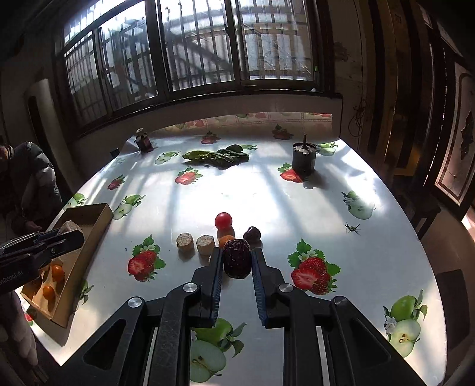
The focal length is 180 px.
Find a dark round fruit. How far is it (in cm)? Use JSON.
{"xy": [236, 252], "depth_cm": 11.2}
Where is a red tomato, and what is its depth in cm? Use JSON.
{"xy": [223, 221], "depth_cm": 28.0}
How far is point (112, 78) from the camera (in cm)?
105.2
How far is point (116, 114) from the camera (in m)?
1.274
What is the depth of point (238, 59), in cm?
97.5
